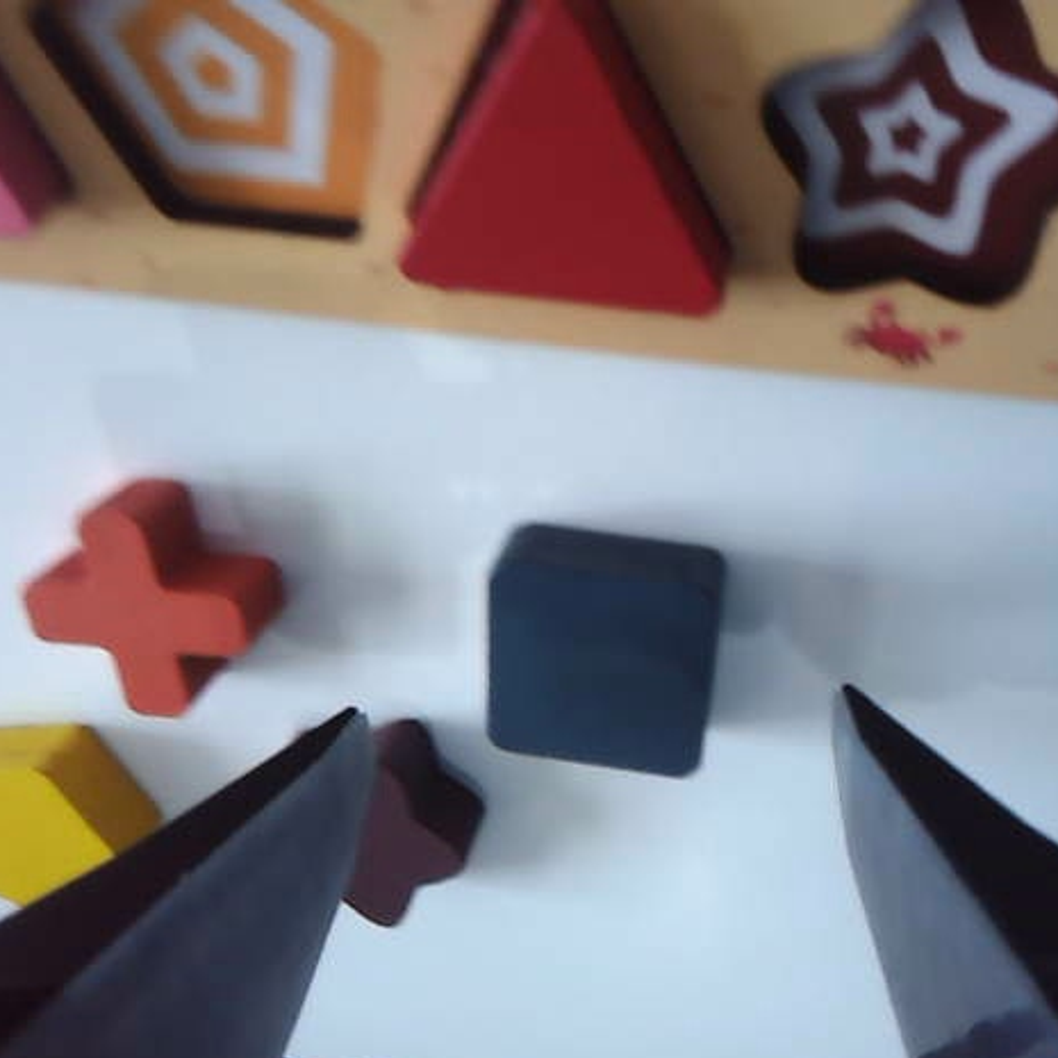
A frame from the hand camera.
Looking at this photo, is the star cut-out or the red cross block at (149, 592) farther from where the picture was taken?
the red cross block
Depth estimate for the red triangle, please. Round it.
about 10cm
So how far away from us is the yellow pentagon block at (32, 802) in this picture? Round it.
about 17cm
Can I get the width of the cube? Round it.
about 3cm
